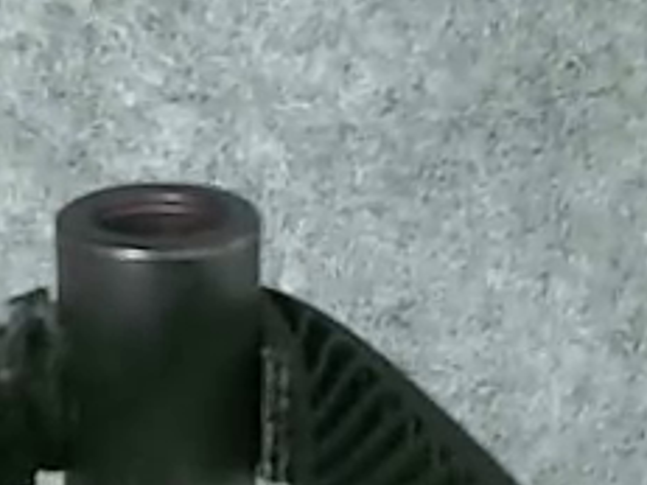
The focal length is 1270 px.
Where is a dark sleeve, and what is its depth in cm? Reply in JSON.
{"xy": [161, 391], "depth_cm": 12.4}
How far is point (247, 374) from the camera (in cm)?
12.9
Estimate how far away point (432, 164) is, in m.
0.22
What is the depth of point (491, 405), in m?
0.23
